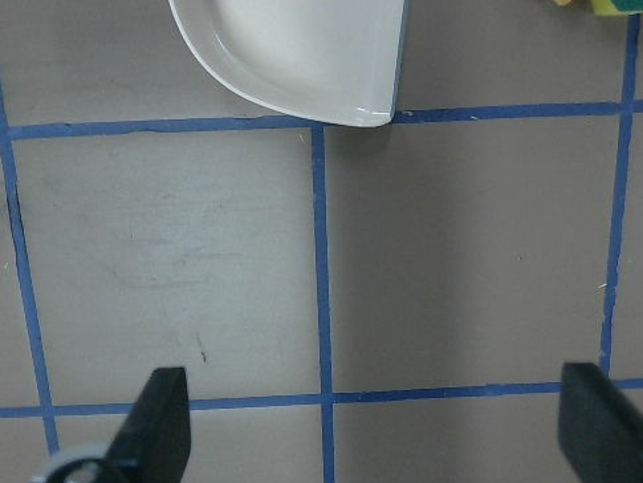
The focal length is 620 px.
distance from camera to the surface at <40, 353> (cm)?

roughly 52.0 cm

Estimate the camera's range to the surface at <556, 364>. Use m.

roughly 0.529 m

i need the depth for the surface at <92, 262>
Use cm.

roughly 49.8 cm

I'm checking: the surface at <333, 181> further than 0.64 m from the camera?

no

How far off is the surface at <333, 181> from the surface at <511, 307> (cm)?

roughly 18.2 cm

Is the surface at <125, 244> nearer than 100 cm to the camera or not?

yes

